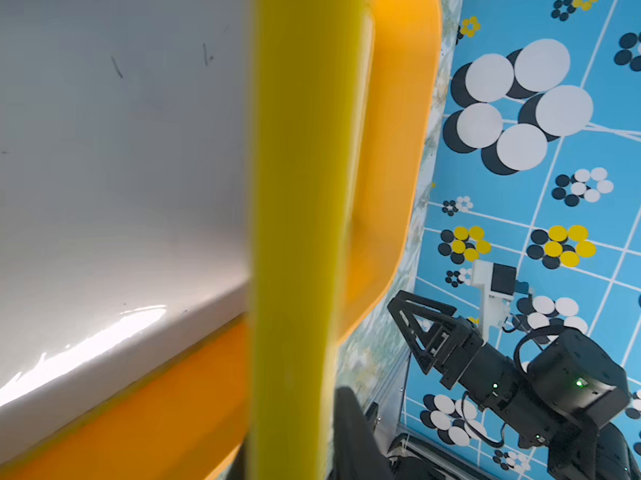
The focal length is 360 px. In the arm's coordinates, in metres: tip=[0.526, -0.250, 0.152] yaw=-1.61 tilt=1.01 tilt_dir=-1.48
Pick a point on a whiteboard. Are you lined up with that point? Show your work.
Whiteboard: pixel (62, 13)
Going straight down, the gripper lands at: (65, 275)
Gap right in the image ~ 0.018 m
Gap up in the image ~ 0.095 m
Image right, in the arm's axes = (cos(yaw), sin(yaw)) = (cos(-1.61), sin(-1.61)) = (-0.039, -0.999)
Image up, in the arm's axes = (-sin(yaw), cos(yaw)) = (0.999, -0.039)
Move = gap right * image right + gap up * image up = 0.018 * (-0.039, -0.999) + 0.095 * (0.999, -0.039) = (0.094, -0.022) m
Target = tip + move = (0.526, -0.250) + (0.094, -0.022) = (0.620, -0.272) m
Length of the move = sqrt(0.094**2 + (-0.022)**2) = 0.097 m
Lined up (within 0.02 m)? 0.097 >= 0.02, so no
